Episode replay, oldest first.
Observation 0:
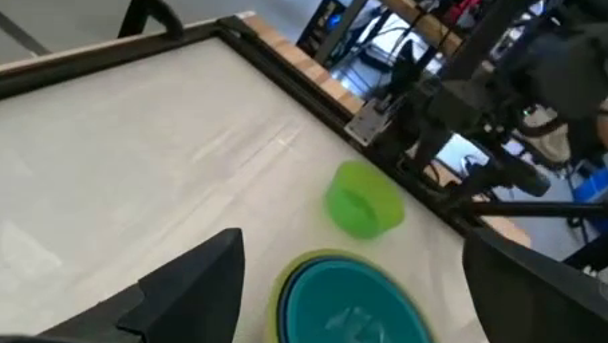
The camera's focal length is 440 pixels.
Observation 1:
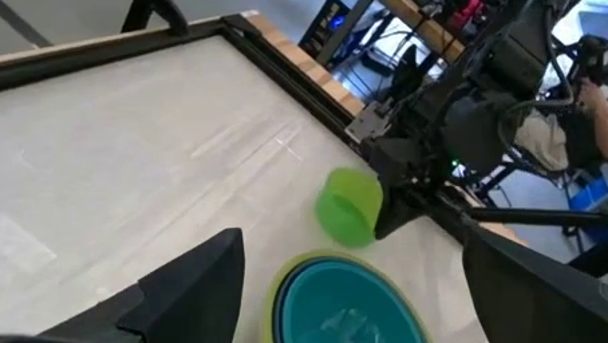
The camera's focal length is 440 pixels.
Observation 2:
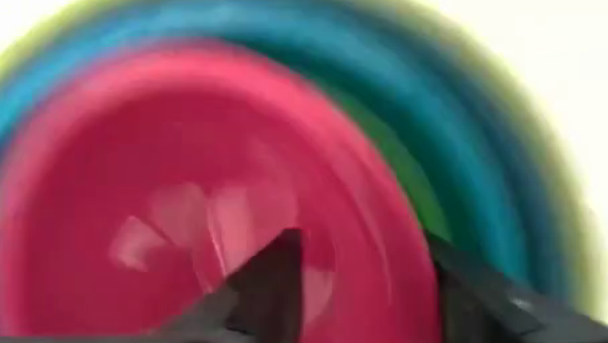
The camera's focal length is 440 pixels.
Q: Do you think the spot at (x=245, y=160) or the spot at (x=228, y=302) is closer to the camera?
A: spot at (x=228, y=302)
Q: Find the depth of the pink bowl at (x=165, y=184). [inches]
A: 4.6
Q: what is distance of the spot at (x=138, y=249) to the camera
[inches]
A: 4.7
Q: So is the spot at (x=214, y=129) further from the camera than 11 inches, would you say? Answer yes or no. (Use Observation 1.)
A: Yes.
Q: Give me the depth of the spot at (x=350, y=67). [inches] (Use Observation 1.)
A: 107.8
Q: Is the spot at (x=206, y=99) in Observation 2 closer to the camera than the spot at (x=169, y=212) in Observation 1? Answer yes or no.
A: Yes.
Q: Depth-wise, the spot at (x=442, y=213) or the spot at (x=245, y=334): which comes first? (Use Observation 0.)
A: spot at (x=245, y=334)
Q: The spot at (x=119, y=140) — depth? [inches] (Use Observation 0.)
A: 18.9
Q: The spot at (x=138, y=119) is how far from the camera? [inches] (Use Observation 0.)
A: 20.3
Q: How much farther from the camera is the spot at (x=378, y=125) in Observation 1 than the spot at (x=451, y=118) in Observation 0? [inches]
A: 14.0
